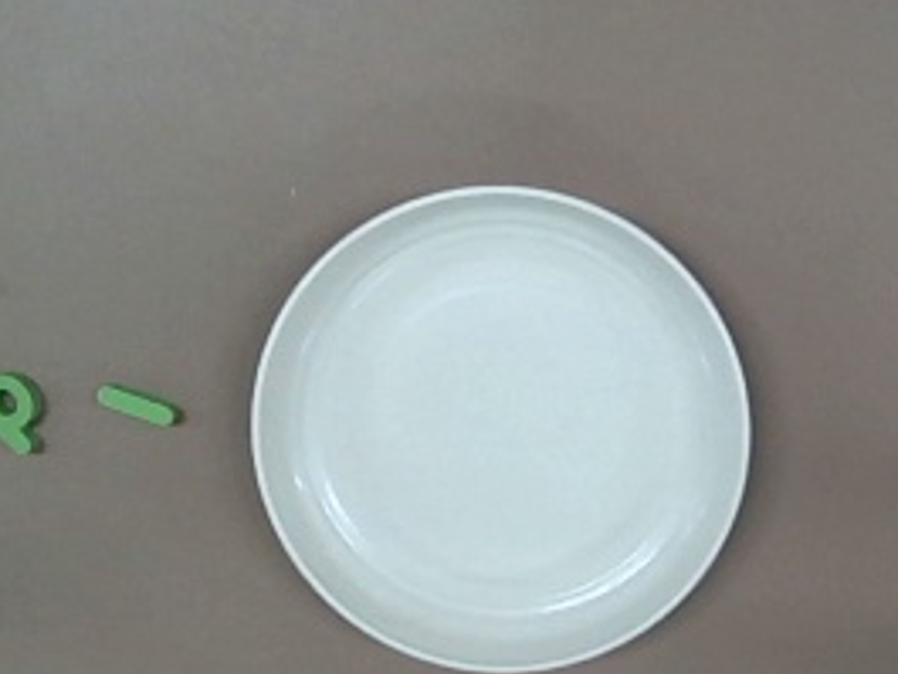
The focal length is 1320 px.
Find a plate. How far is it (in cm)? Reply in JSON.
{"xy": [503, 397], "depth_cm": 54.1}
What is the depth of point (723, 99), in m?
0.519
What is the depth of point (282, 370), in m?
0.524
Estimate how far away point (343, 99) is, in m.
0.524
